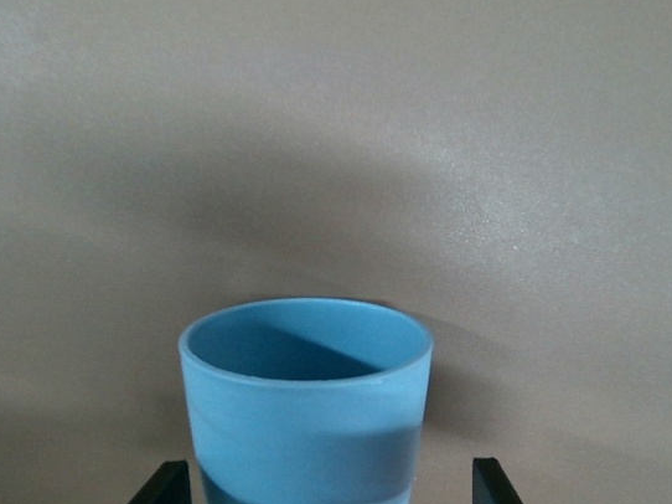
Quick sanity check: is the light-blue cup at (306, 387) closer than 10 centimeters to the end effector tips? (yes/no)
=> Yes.
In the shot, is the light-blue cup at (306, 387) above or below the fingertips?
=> Above.
